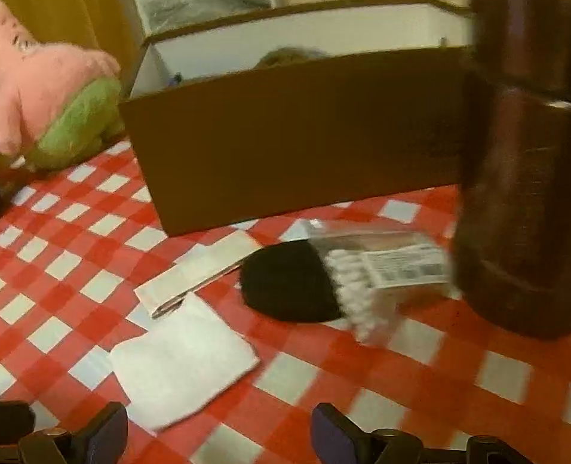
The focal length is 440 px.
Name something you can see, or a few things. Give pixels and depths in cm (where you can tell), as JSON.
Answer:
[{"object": "red-and-white checked tablecloth", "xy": [430, 429]}, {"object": "brown open box", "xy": [298, 143], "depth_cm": 31.0}, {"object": "white folded cloth", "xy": [182, 366], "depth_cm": 23.8}, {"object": "dark cylindrical container", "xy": [555, 148], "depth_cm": 16.7}, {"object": "pink plush toy", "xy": [42, 89], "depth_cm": 41.2}]

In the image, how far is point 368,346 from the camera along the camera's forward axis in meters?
0.24

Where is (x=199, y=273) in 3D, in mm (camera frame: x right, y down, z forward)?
(-57, 27, 294)

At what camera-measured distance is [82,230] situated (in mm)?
363

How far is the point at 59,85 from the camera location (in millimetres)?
421

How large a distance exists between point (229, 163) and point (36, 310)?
0.18 m

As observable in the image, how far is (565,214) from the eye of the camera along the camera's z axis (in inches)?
7.08

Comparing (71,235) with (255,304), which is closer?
(255,304)

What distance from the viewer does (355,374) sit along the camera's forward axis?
0.23 m

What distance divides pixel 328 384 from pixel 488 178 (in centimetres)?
13.4

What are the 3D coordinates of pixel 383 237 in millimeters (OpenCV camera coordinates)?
(59, 2, 268)

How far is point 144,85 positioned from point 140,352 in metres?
0.24

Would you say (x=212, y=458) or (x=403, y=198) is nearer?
(x=212, y=458)

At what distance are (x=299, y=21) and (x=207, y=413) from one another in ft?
1.42

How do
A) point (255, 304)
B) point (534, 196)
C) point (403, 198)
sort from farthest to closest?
point (403, 198), point (255, 304), point (534, 196)

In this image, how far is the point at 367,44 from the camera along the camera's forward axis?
0.51 metres

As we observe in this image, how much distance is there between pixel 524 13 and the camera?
0.15 meters

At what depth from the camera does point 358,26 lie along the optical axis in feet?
1.61
